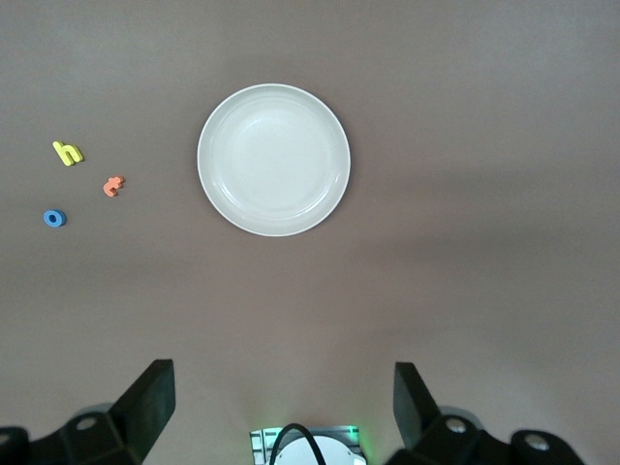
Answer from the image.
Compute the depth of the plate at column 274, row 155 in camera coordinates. 19.8 inches.
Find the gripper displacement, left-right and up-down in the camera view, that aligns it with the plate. Left 1.4 inches, up 4.9 inches.
